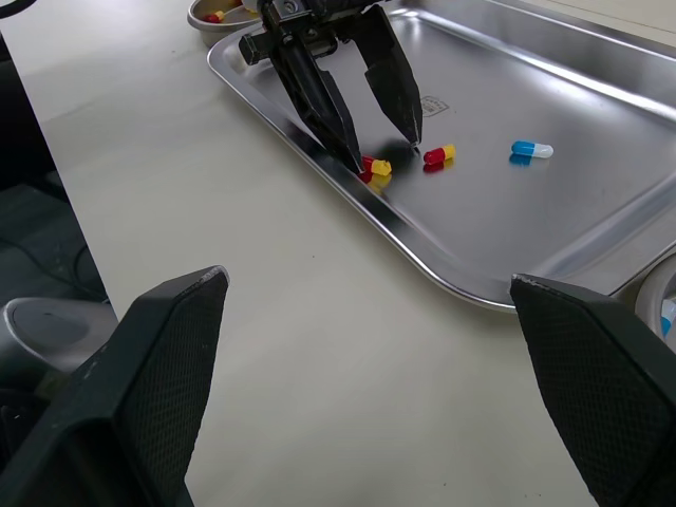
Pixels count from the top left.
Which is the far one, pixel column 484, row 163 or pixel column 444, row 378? pixel column 484, row 163
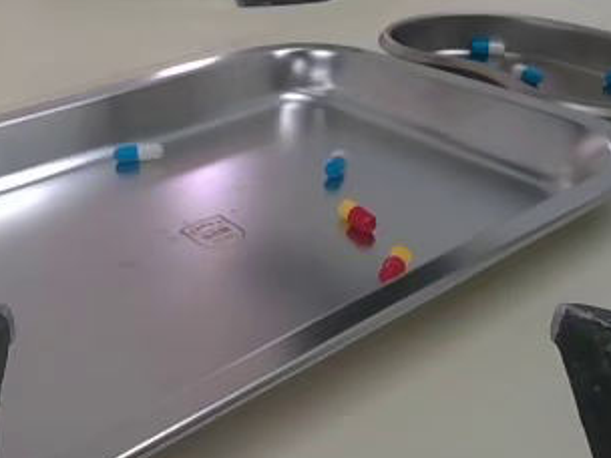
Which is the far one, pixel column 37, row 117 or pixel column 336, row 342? pixel column 37, row 117
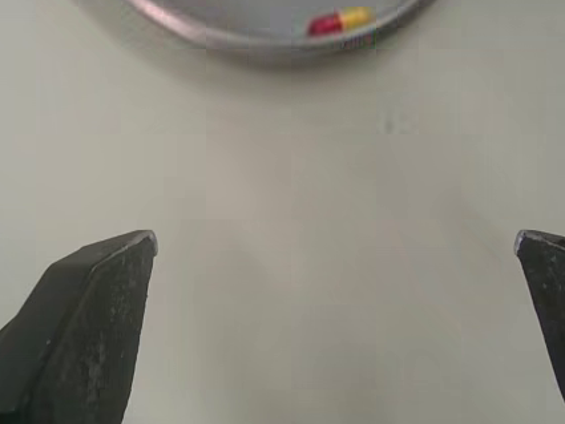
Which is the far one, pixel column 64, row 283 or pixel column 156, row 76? pixel column 156, row 76
